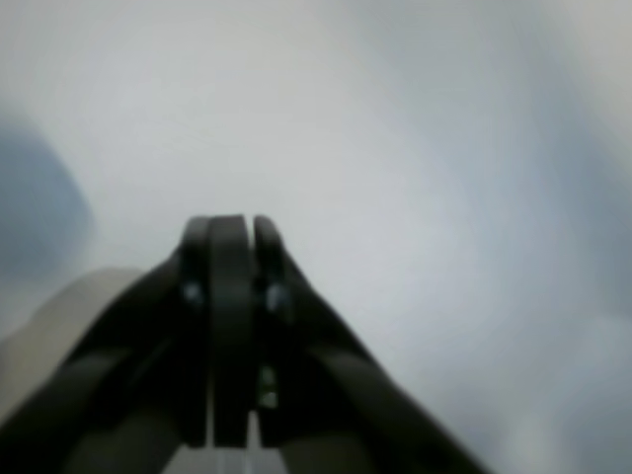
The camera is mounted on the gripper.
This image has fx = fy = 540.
Please report the distance between the lens and the point at [365, 392]. Measure in cm.
Answer: 7.3
Please report the distance between the lens and the point at [503, 129]. Measure in cm.
Answer: 18.1
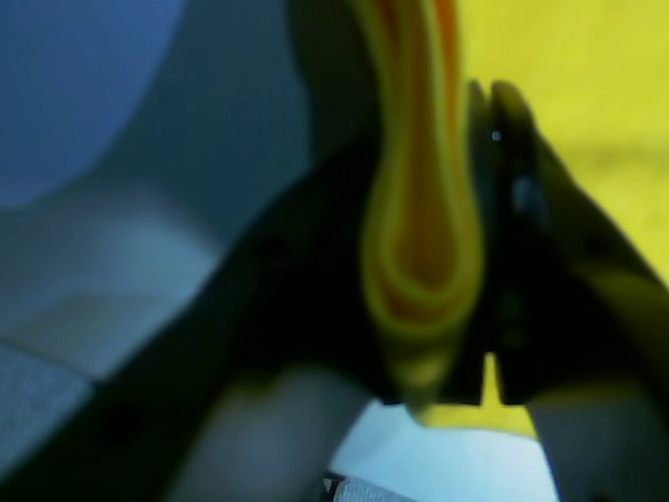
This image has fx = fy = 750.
Please report the distance between the lens and the point at [32, 298]. Measure in cm.
Answer: 11.8
Please report the distance between the lens and the point at [337, 101]. Measure in cm.
Answer: 12.1
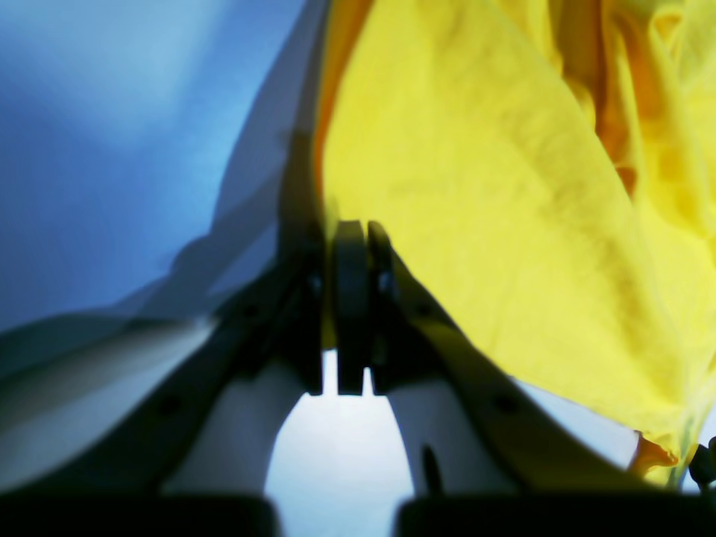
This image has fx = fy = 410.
Please report the distance between the lens and the point at [32, 89]. Measure in cm.
Answer: 8.4
Please report the distance between the lens and the point at [477, 179]. Measure in cm.
Answer: 15.9
